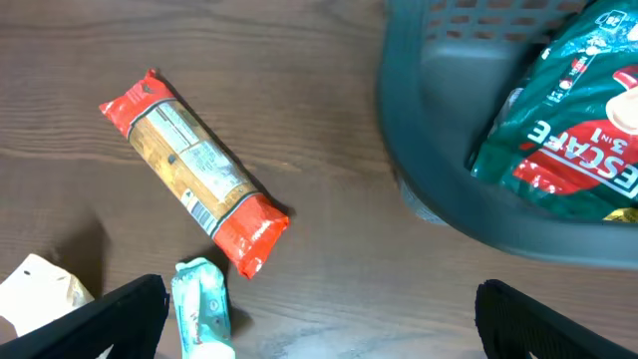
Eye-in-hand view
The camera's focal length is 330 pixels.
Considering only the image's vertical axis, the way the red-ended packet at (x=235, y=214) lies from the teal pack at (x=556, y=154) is down.
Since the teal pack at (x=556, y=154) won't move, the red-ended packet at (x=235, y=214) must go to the right in the image to meet it.
